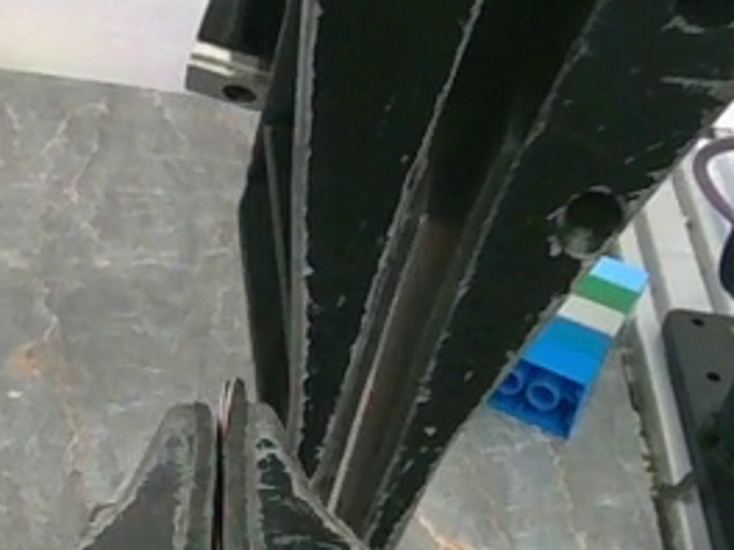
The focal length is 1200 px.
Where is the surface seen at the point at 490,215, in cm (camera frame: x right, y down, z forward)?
(1.5, -0.8, 15.5)

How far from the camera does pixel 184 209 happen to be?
61.5 cm

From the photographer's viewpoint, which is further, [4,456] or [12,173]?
[12,173]

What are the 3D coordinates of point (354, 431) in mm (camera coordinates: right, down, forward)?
(-2, 22, 170)

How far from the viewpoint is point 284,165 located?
194mm

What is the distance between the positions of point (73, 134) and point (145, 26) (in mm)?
111

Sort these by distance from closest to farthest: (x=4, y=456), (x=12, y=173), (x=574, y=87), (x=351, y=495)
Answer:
(x=574, y=87)
(x=351, y=495)
(x=4, y=456)
(x=12, y=173)

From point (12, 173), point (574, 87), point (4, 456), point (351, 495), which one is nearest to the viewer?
point (574, 87)

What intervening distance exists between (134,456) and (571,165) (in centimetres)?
35.1

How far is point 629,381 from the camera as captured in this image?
566 mm

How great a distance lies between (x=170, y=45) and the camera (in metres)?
0.746

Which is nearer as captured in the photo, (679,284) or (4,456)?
(4,456)

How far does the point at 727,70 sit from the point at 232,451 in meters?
0.069

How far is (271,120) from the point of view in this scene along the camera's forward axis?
0.193 meters

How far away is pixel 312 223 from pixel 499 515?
0.341m

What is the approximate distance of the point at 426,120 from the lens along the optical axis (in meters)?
0.148

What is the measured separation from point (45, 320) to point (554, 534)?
23.5 cm

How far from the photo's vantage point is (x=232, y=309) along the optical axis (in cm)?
55.5

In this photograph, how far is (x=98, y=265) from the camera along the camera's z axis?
56.5 cm

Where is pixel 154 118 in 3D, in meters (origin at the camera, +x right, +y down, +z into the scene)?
(-0.124, -0.090, 0.684)

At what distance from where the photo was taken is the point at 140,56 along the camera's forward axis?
2.448 ft

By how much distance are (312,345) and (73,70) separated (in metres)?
0.633
